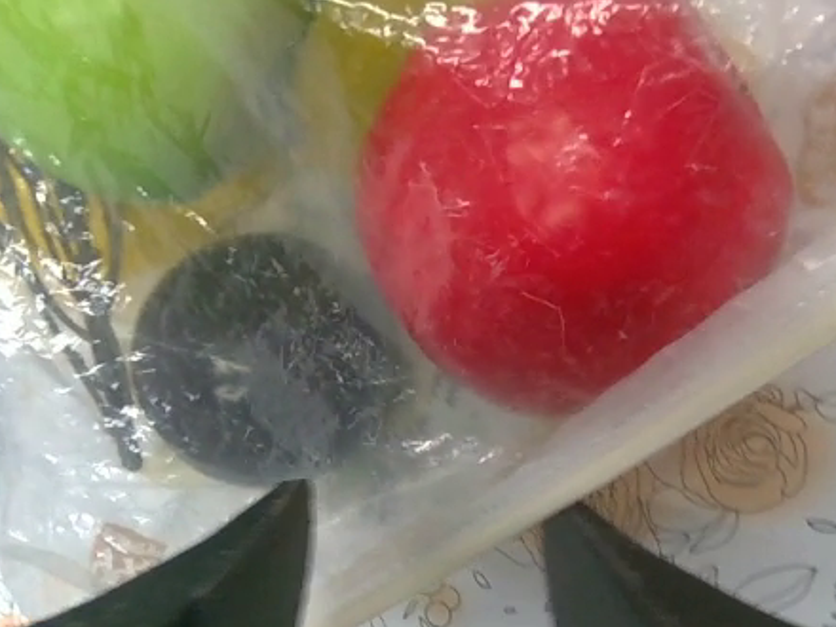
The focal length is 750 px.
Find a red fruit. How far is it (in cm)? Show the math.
Location: (574, 183)
Edge pixels: (388, 297), (730, 61)
Size in the image = sqrt((730 - 388)^2 + (297 - 61)^2) = 416 px
Real size ≈ 6.5 cm
Distance = focal length * real size / size in the image = 750 * 6.5 / 416 = 11.7 cm
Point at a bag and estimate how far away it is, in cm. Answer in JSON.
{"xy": [411, 230], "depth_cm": 12.0}
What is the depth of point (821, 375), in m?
0.15
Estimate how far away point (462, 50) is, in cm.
11.4
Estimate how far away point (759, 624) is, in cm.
8.0
